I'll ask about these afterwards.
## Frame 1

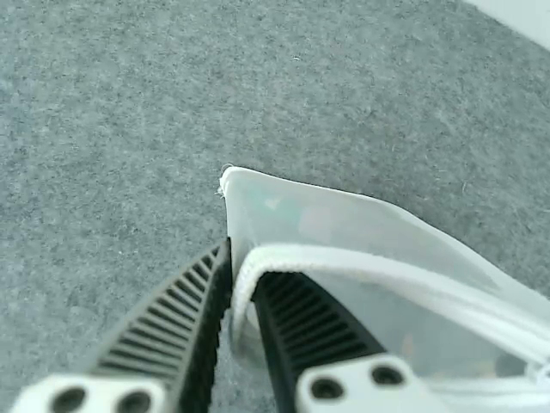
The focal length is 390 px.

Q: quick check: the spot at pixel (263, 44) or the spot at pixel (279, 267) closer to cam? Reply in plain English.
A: The closer one is the spot at pixel (279, 267).
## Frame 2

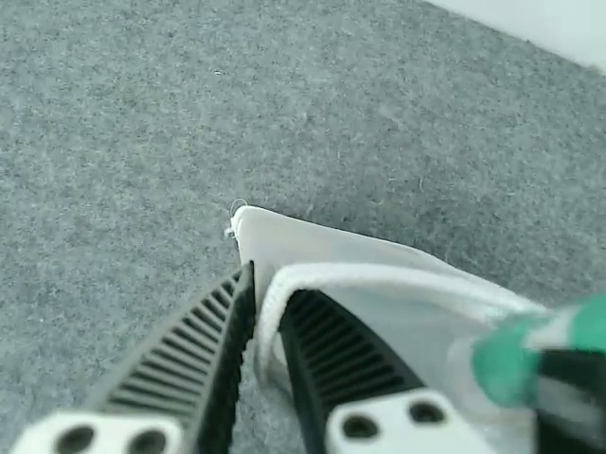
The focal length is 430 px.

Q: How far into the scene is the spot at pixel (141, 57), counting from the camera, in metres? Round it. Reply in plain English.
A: I'd estimate 0.36 m.
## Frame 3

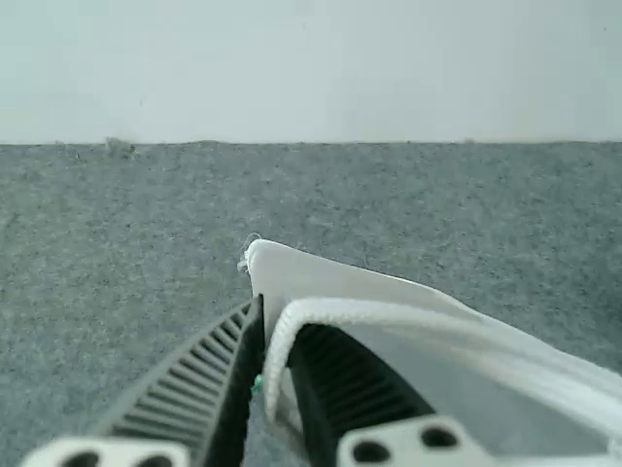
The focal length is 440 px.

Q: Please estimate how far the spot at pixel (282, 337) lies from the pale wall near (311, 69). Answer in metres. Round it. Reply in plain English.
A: Roughly 0.41 m.
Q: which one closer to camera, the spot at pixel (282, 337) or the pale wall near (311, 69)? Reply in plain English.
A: Going with the spot at pixel (282, 337).
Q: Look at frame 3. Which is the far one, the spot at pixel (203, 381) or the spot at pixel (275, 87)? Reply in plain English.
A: Probably the spot at pixel (275, 87).
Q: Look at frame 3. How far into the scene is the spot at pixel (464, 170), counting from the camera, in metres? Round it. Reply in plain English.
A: Roughly 0.49 m from the viewpoint.
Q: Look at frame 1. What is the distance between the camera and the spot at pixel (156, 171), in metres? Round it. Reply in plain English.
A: About 0.31 m from the camera.
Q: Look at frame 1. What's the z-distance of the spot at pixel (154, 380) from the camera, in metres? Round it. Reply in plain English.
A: Roughly 0.07 m from the viewpoint.
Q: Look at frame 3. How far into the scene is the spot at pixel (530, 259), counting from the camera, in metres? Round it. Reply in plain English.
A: Depth: 0.41 m.
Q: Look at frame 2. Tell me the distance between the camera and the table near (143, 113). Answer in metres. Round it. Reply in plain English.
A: It's 0.34 m away.
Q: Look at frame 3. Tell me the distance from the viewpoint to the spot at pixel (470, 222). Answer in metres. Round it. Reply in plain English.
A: I'd estimate 0.45 m.
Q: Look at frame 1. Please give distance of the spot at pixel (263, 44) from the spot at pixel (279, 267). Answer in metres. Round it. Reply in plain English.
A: Roughly 0.29 m in a straight line.
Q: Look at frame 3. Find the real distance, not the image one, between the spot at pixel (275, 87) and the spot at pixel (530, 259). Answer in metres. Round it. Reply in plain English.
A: approx 0.31 m
